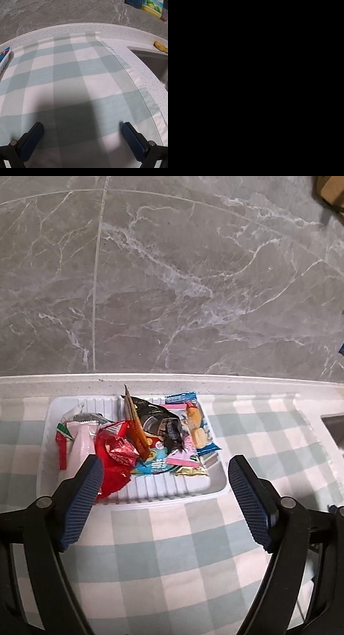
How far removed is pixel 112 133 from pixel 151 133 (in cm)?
6.3

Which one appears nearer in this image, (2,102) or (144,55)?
(2,102)

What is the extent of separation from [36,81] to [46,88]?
0.111ft

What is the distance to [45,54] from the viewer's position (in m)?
0.233

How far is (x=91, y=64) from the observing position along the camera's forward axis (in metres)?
0.195

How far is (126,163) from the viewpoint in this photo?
72mm

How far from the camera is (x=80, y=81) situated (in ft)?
0.531

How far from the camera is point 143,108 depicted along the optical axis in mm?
124

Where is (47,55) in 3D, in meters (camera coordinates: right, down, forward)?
(-0.094, -0.079, 0.228)

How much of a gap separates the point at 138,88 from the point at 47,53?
9.33 inches

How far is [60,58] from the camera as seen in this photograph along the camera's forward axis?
21.2 cm

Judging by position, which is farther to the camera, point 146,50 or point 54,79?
point 146,50

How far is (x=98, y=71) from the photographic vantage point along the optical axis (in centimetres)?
17.9

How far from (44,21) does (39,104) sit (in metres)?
0.273

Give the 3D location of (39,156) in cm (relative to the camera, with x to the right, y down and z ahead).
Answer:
(-5.3, 8.5, 7.8)

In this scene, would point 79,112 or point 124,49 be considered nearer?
point 79,112

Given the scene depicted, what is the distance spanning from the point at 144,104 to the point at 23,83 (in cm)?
22.7

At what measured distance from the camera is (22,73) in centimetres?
18.0

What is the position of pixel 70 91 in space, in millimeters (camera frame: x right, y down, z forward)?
(-21, 12, 146)

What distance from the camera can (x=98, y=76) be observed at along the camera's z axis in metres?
0.170

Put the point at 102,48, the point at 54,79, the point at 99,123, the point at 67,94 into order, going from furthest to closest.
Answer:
the point at 102,48 > the point at 54,79 > the point at 67,94 > the point at 99,123

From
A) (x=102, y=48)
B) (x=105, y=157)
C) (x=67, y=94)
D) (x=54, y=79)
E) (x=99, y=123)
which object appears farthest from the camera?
(x=102, y=48)

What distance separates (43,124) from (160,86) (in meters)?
0.240
